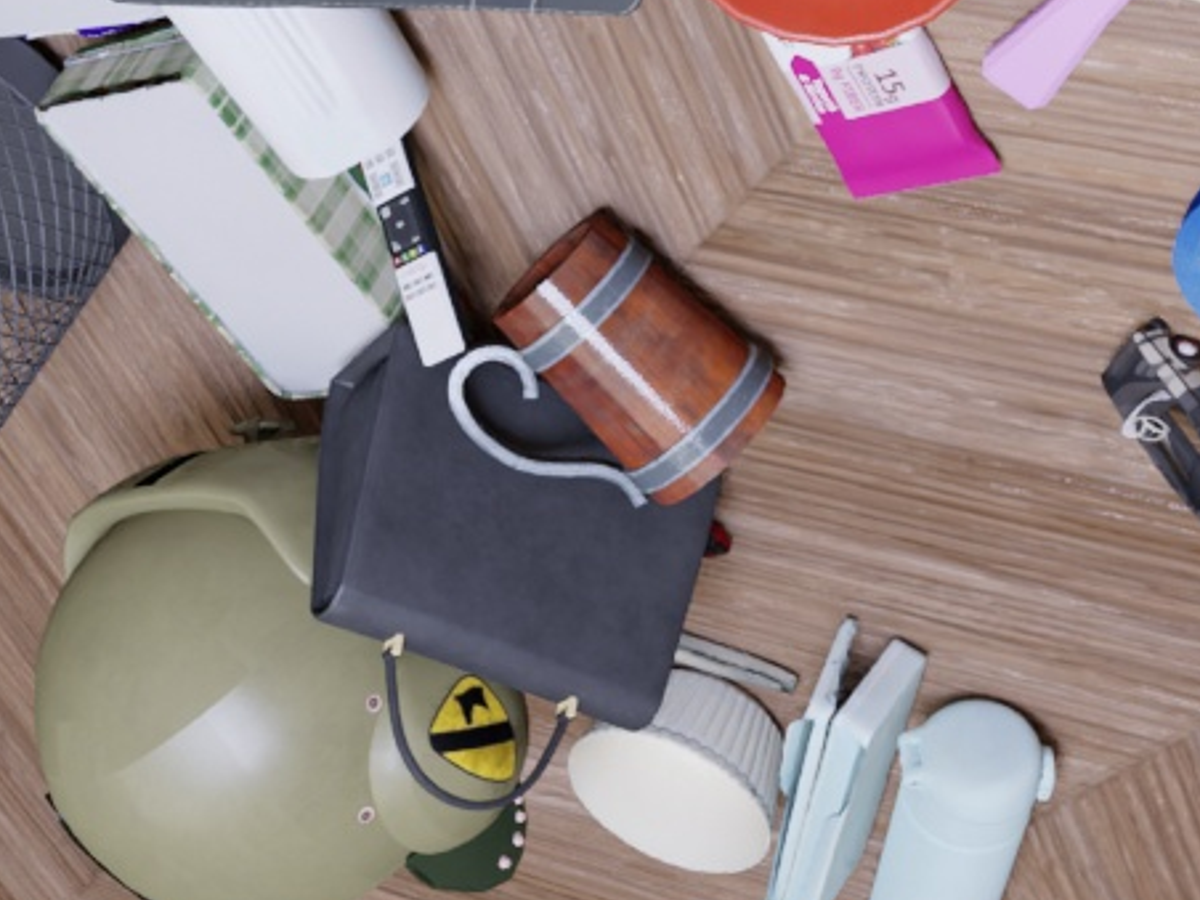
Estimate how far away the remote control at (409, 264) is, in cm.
107.7
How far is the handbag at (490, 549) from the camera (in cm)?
109.7
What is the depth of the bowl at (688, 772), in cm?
129.5
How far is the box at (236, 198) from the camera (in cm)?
112.7
